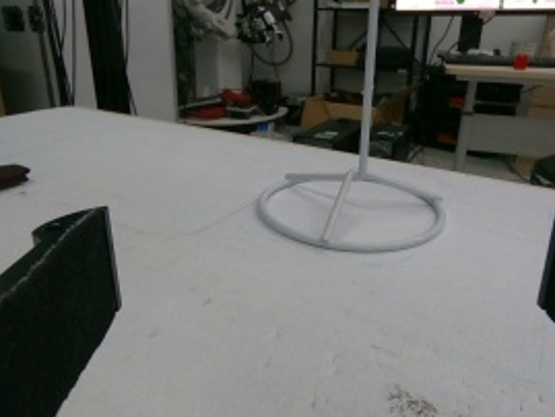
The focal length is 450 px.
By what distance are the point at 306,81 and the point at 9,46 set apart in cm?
222.8

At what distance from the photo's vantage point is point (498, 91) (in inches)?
97.74

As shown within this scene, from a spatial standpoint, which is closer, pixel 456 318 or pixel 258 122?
pixel 456 318

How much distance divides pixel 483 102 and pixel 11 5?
8.201 ft

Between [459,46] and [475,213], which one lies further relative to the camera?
[459,46]

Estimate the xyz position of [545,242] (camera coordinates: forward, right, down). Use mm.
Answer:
(292, 176, 22)

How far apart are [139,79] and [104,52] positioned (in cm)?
113.4

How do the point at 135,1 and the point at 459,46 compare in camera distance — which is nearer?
the point at 459,46

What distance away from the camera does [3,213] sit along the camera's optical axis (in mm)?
324

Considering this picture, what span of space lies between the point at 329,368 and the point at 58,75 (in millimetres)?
1428

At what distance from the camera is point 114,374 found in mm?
182

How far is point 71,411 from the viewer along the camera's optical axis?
0.542 feet

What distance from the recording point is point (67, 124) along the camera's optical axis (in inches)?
22.92

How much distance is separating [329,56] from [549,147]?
6.551 ft

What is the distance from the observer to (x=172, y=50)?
2.668 m

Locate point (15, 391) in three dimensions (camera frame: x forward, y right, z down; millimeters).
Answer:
(60, -35, 24)

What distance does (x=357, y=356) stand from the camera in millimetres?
193

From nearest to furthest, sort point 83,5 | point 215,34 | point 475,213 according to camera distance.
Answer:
point 475,213 < point 83,5 < point 215,34

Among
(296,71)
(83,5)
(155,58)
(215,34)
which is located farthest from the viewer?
(296,71)

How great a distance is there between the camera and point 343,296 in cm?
23.5

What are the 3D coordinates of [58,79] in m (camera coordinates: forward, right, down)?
(1.355, -0.662, -0.391)

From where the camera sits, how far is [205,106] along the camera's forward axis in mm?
3205

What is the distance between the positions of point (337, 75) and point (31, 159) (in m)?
3.395
